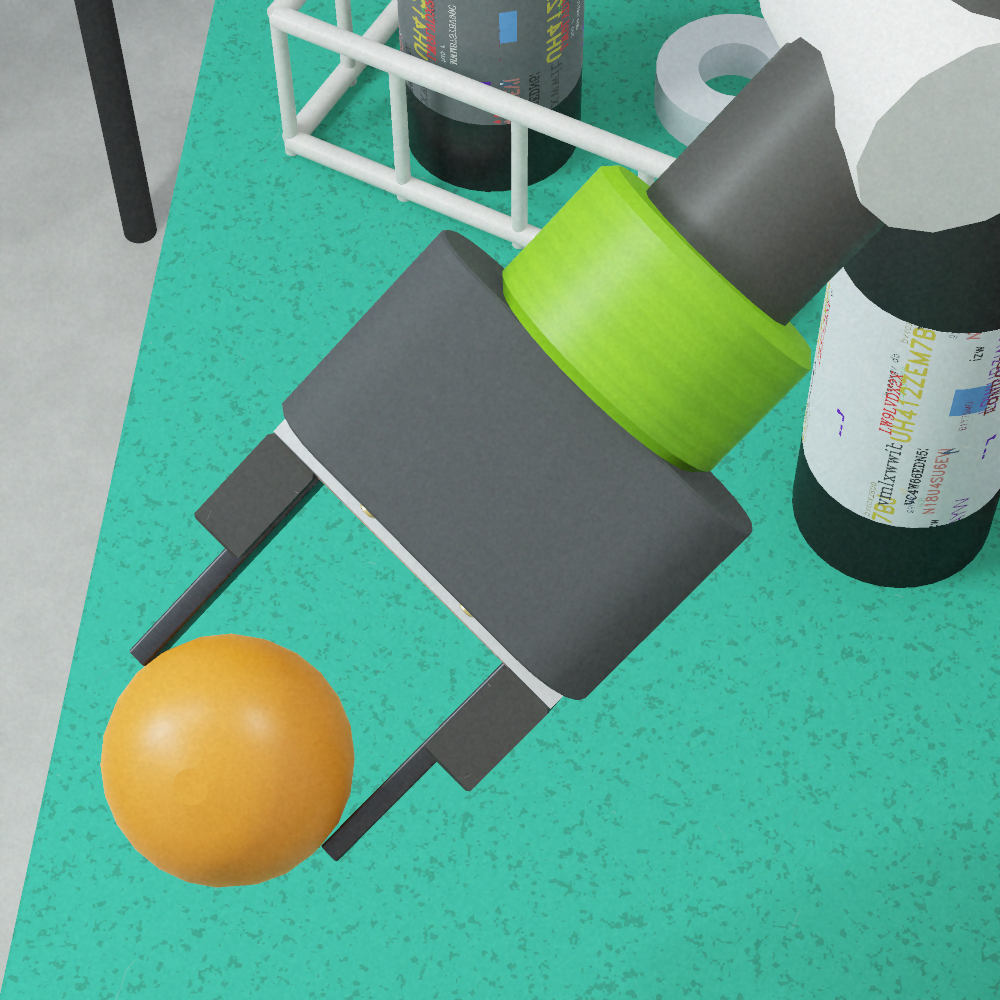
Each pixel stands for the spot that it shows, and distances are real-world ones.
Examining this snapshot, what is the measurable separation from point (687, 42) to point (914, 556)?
10.96 inches

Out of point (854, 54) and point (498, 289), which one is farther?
point (498, 289)

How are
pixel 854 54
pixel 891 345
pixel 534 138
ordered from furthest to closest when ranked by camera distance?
pixel 534 138, pixel 891 345, pixel 854 54

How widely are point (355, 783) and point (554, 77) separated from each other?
306 millimetres

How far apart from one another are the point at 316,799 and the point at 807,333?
1.387ft

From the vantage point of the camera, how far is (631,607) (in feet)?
1.777

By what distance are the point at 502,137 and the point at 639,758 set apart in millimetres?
278

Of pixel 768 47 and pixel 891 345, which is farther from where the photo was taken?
pixel 768 47

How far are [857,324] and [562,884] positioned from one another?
215 millimetres

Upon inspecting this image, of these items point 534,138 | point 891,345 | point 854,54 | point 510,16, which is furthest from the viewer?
point 534,138

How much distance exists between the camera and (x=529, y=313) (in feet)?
1.732

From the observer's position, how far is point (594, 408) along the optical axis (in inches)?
21.05

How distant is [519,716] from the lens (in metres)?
0.557

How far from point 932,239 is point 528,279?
0.210 meters

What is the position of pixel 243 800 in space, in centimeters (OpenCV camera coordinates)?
(-6.2, 7.2, 55.0)

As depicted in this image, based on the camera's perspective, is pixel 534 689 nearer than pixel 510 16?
Yes

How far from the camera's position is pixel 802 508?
855 millimetres

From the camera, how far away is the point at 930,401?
29.82 inches

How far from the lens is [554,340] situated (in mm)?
523

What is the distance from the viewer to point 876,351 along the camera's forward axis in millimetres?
750

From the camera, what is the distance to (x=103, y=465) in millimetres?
1790

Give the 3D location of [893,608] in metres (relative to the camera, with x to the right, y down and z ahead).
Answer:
(0.146, 0.040, 0.845)

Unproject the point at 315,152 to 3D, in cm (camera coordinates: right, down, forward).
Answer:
(-7.8, -14.7, 96.7)
